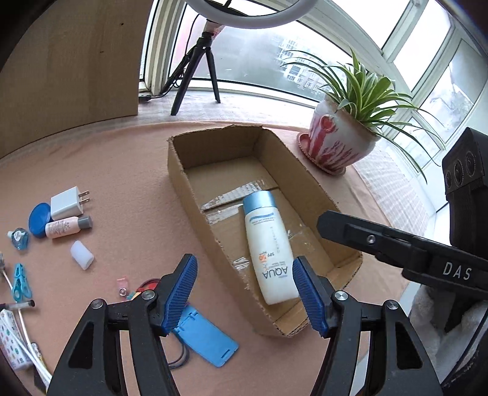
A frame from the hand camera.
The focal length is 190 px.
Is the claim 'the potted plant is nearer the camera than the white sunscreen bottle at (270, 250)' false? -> yes
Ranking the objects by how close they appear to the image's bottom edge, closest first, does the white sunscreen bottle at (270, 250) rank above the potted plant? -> yes
